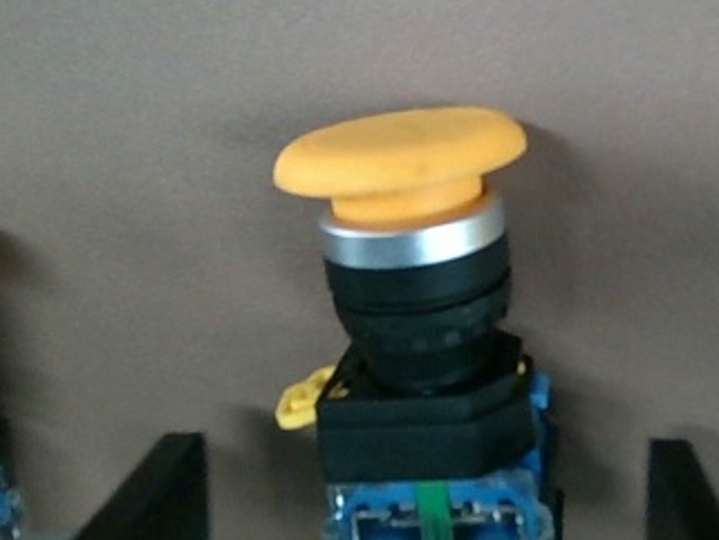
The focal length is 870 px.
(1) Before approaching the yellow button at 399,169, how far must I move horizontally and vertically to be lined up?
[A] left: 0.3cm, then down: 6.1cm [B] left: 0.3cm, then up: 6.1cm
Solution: [B]
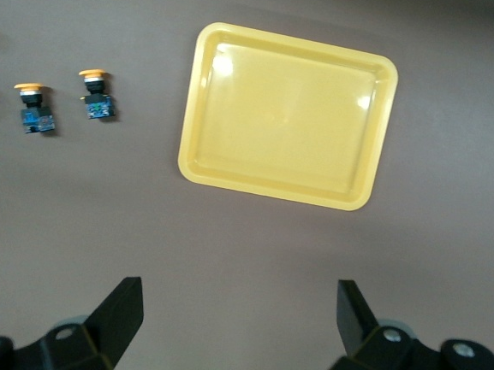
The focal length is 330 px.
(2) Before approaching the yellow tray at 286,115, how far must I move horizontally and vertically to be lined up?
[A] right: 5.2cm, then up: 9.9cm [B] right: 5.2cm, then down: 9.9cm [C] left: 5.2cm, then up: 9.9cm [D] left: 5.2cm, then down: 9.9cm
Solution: [A]
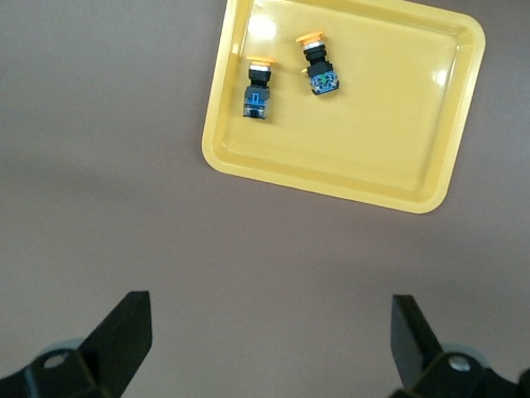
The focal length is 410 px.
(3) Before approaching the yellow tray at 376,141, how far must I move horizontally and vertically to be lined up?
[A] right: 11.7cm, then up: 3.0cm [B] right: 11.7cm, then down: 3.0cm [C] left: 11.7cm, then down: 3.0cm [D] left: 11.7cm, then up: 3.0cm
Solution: [A]
